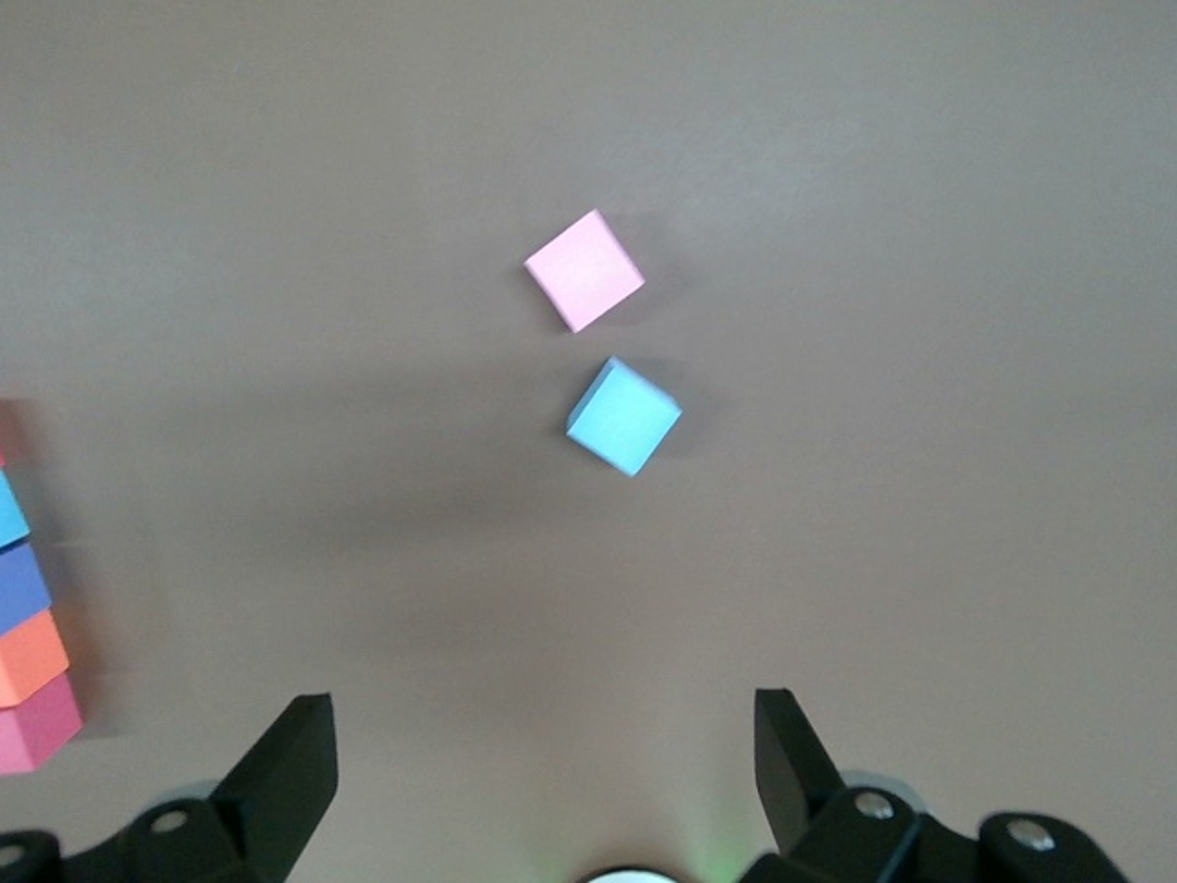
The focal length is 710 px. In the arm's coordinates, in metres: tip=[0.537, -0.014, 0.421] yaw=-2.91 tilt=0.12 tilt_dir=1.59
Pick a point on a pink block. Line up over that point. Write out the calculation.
Pink block: at (582, 267)
Spot straight below the gripper: (585, 409)
Gap right in the image ≈ 0.000 m
Gap up in the image ≈ 0.102 m
Image right, in the arm's axes = (cos(yaw), sin(yaw)) = (cos(-2.91), sin(-2.91)) = (-0.973, -0.230)
Image up, in the arm's axes = (-sin(yaw), cos(yaw)) = (0.230, -0.973)
Move = gap right × image right + gap up × image up = 0.000 × (-0.973, -0.230) + 0.102 × (0.230, -0.973) = (0.023, -0.099) m
Target = tip + move = (0.537, -0.014) + (0.023, -0.099) = (0.560, -0.113) m
Distance to move = √(0.023² + (-0.099)²) = 0.102 m
Lined up before the move (within 0.02 m)? 0.102 ≥ 0.02, so no
